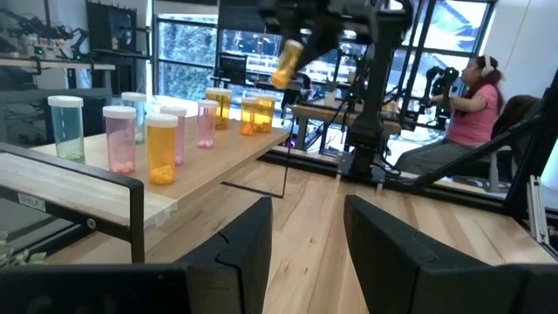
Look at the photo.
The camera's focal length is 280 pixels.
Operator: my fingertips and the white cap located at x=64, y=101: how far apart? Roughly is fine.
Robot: Approximately 11 in.
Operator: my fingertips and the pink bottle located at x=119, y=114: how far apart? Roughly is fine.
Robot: Approximately 9 in.
